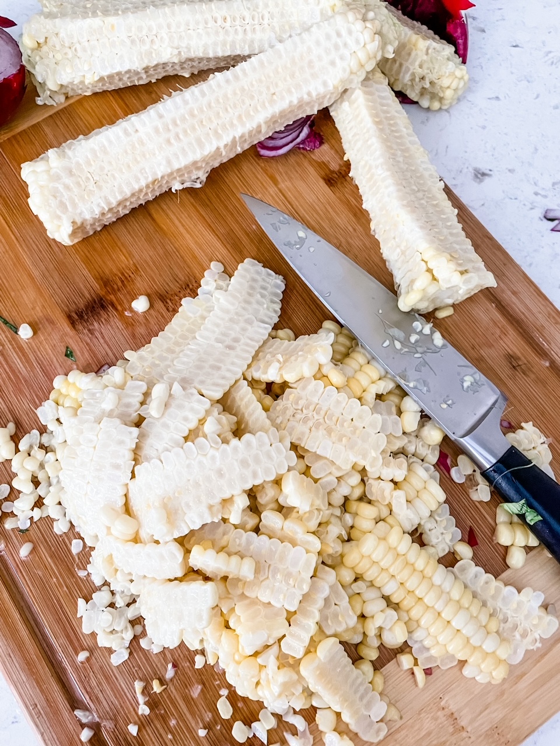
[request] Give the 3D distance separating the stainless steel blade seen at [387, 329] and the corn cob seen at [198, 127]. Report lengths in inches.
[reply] roughly 4.8 inches
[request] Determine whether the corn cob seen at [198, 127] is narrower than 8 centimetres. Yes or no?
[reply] yes
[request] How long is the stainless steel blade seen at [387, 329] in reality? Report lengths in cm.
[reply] roughly 15.6 centimetres
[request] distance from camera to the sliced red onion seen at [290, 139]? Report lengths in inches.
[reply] roughly 16.0 inches
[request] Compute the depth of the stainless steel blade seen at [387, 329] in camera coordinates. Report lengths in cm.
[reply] roughly 37.3 centimetres
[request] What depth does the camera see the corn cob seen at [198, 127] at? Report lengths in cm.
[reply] roughly 38.3 centimetres
